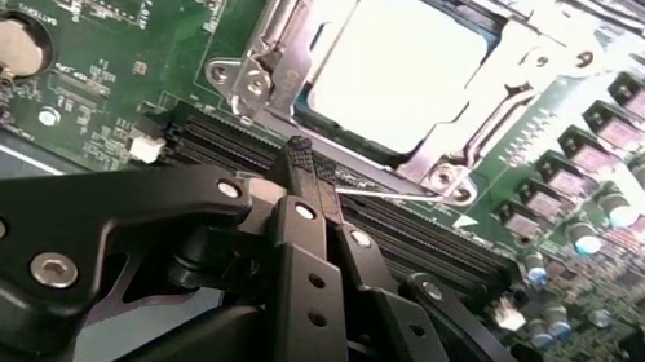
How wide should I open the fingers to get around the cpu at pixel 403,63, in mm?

It measures about 42mm.

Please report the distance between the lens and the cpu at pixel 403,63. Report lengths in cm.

About 14.9cm.

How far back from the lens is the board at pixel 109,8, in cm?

It's about 16.3cm away.

